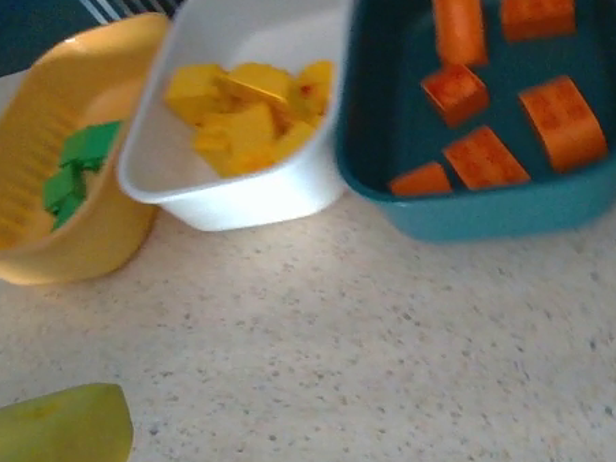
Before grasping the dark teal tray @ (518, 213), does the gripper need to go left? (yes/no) no
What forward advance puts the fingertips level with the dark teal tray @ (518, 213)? 6.7 in
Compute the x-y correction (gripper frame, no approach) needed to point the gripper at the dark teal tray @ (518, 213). 2.6 in to the right, then 1.8 in down
